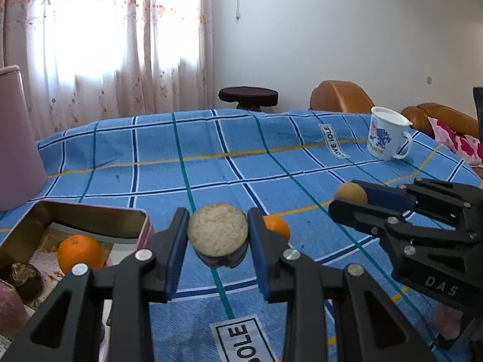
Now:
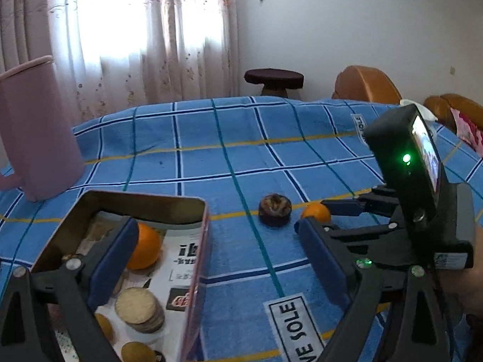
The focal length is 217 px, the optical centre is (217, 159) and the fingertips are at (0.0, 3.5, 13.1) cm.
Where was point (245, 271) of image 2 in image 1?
[190, 289]
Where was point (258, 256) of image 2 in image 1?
[206, 274]
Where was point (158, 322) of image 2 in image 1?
[100, 337]
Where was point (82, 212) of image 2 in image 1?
[34, 222]
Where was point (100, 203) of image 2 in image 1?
[50, 213]
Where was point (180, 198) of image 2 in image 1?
[126, 210]
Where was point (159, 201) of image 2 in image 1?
[106, 213]
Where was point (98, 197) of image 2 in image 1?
[47, 208]
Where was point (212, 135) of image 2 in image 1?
[170, 148]
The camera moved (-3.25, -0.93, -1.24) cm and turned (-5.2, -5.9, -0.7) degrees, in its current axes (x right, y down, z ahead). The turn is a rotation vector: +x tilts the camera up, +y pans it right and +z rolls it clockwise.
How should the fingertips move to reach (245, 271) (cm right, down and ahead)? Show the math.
Same point in image 1: (190, 289)
Lens distortion: too large to triangulate
Depth by eye ≈ 18.1 cm
Right of the camera ≈ 2.5 cm
Down from the camera ≈ 10.4 cm
Offset = (right, down, depth) − fingertips = (2.5, 10.4, 18.1) − (0.0, 3.5, 13.1) = (2.5, 6.9, 5.0) cm
Between the fingers? no
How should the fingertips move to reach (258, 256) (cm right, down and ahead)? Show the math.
Same point in image 1: (206, 274)
Lens distortion: too large to triangulate
Depth by eye ≈ 19.5 cm
Right of the camera ≈ 4.0 cm
Down from the camera ≈ 9.6 cm
Offset = (right, down, depth) − fingertips = (4.0, 9.6, 19.5) − (0.0, 3.5, 13.1) = (4.0, 6.1, 6.4) cm
Between the fingers? no
